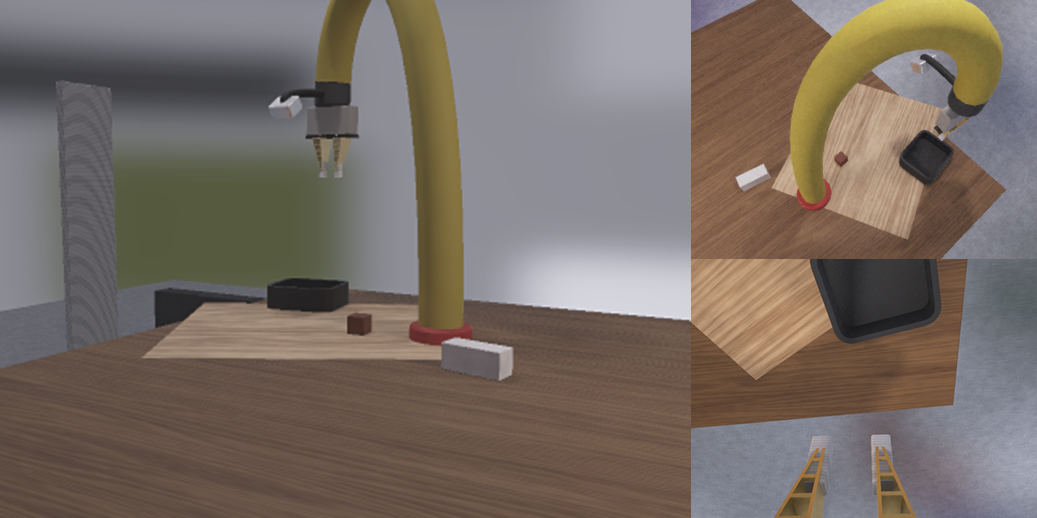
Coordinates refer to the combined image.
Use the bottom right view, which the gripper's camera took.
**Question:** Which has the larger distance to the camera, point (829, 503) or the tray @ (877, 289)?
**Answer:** Looks like point (829, 503).

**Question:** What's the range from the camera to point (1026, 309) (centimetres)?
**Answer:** The depth is 116.8 cm.

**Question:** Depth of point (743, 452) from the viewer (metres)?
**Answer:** Roughly 1.709 m from the viewpoint.

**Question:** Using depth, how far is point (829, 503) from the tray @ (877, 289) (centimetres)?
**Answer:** I'd say 202.7 cm.

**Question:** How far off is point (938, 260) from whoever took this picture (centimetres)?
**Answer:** 30.1 cm.

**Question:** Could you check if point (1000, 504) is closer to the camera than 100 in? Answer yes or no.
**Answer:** yes

